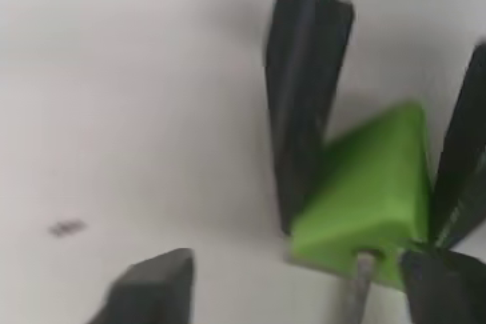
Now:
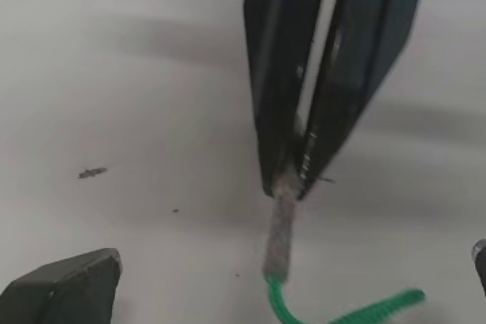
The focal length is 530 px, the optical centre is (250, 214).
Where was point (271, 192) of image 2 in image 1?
moved
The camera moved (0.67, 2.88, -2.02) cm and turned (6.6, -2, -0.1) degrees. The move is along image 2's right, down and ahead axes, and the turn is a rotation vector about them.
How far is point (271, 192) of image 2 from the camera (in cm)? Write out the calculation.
In image 1: it moved, so can't triangulate
Depth ≈ 11.8 cm
